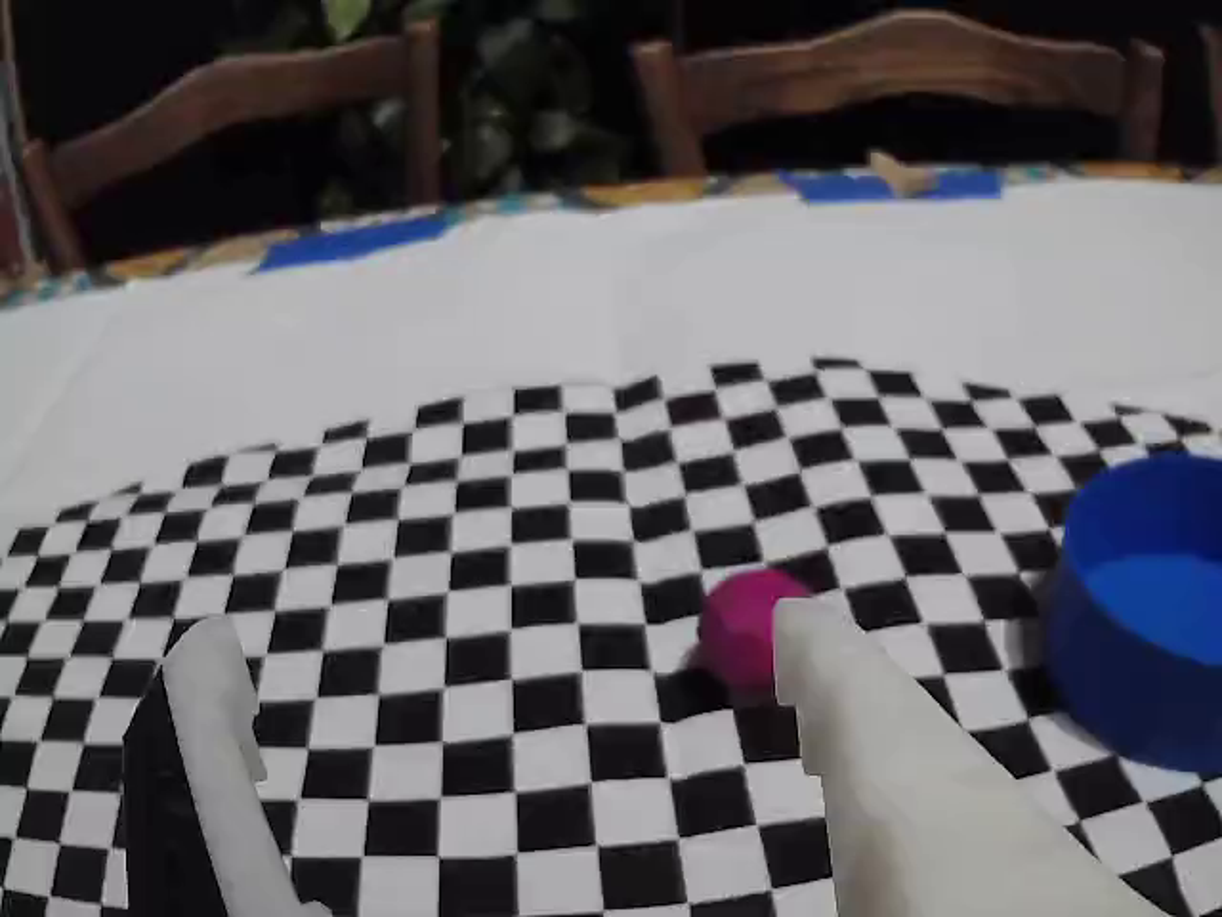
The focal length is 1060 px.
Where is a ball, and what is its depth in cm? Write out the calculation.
Location: (736, 616)
Endpoints: (724, 684), (769, 568)
Span in the image = sqrt((769 - 724)**2 + (684 - 568)**2) = 124 px
Physical span ~ 3.3 cm
Depth = focal length * physical span / span in the image = 1060 * 3.3 / 124 = 28.2 cm
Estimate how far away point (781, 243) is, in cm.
53.1
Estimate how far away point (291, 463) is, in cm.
39.2
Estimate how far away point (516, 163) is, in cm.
100.1
